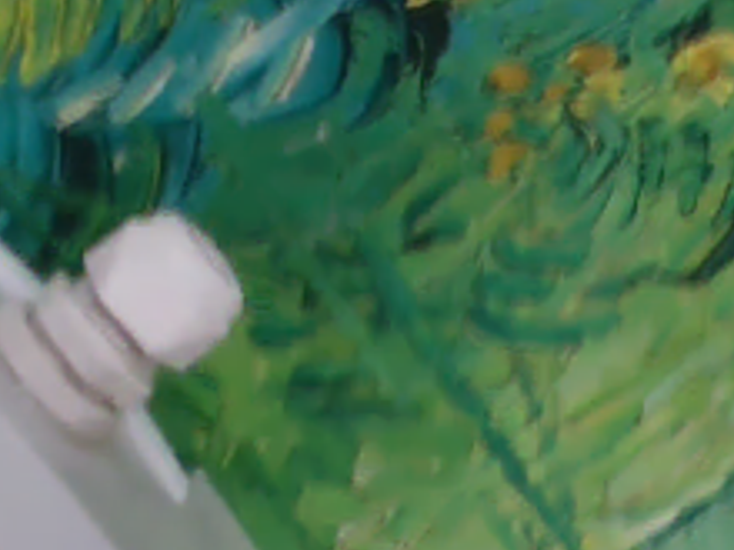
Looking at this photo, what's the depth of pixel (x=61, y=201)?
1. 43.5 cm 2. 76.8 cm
1. 43.5 cm
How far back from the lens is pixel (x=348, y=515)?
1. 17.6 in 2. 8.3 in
1. 17.6 in
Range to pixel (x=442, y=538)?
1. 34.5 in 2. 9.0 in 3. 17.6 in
3. 17.6 in
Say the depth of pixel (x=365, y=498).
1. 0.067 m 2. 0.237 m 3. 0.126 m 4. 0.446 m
4. 0.446 m
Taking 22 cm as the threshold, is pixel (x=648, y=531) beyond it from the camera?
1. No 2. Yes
2. Yes
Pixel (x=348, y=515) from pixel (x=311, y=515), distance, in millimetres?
11 mm
